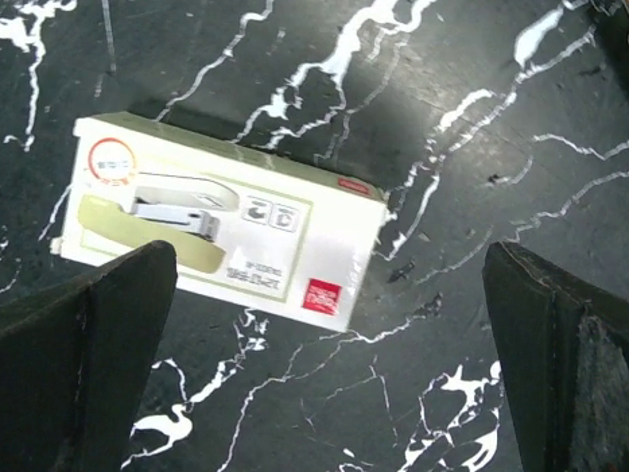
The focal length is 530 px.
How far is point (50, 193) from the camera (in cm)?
22.3
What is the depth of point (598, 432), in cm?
8.3
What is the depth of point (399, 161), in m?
0.225
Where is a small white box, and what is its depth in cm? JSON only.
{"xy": [271, 233], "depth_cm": 19.3}
